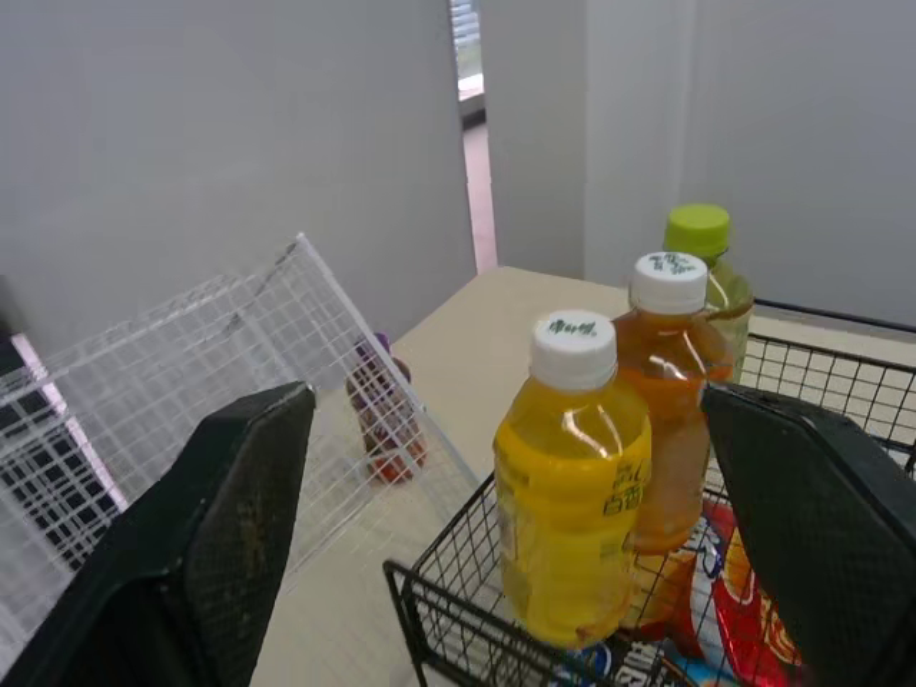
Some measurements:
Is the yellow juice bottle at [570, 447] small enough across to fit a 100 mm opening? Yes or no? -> Yes.
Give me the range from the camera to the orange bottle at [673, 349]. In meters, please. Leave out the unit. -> 0.239
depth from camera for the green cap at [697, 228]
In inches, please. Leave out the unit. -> 10.9
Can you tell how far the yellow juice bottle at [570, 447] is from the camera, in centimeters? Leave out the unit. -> 20.3
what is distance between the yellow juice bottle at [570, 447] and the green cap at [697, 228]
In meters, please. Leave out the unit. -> 0.142
